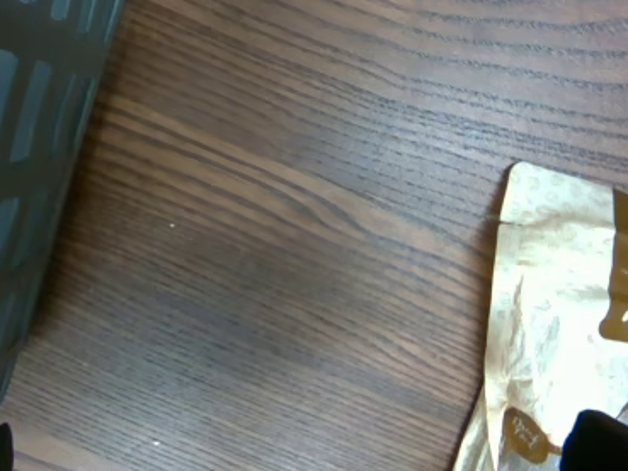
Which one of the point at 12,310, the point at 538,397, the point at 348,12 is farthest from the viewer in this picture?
the point at 538,397

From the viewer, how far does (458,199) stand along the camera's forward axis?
0.792 feet

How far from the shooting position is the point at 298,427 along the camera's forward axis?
257mm

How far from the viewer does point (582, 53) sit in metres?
0.233

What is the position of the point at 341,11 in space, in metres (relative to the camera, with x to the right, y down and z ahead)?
(0.010, -0.091, 0.227)

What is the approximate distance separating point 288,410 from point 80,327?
0.103m

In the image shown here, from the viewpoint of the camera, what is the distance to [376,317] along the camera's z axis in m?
0.249

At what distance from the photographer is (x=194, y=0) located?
22.4cm

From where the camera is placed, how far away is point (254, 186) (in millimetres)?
237

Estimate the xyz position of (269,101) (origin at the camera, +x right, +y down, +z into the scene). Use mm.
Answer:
(-19, -56, 232)

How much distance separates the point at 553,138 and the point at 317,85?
10.1 centimetres

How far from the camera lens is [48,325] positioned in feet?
0.802

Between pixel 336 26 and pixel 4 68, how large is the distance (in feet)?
0.440

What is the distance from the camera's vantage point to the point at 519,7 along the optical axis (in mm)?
229

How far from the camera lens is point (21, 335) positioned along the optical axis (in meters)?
0.229

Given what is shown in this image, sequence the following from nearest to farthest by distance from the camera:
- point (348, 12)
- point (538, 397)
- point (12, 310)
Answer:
point (12, 310) → point (348, 12) → point (538, 397)

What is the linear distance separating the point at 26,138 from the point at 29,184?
0.067 ft

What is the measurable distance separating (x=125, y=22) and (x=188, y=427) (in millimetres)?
183

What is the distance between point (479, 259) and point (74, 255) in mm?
179

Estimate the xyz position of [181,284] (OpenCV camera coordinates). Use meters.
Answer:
(-0.060, 0.022, 0.243)

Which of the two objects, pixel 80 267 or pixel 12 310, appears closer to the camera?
pixel 12 310

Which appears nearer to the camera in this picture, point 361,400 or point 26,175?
point 26,175

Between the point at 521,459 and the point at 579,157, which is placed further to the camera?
the point at 521,459
